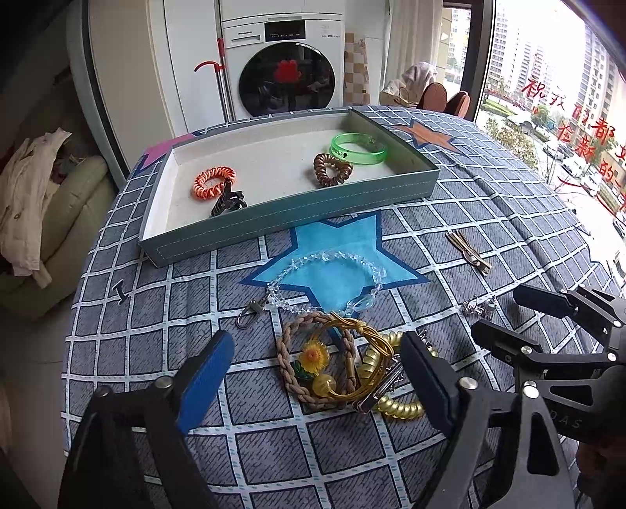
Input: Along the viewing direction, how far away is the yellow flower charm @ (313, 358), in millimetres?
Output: 132 millimetres
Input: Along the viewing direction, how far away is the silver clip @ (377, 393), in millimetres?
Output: 113 millimetres
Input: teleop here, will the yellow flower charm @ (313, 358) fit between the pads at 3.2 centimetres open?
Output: yes
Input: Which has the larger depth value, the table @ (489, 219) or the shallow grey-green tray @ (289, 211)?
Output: the table
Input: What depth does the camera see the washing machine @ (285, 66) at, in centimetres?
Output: 86.9 centimetres
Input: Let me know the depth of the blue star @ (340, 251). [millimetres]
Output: 191 millimetres
